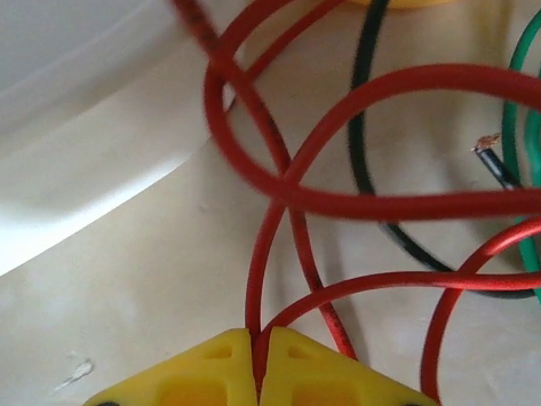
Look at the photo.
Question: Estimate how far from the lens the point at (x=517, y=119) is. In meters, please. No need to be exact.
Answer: 0.12 metres

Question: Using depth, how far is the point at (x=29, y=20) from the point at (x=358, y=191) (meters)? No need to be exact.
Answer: 0.11 metres

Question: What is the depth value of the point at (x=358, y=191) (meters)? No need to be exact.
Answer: 0.11 metres

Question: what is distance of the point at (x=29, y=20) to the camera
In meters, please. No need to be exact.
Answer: 0.13 metres

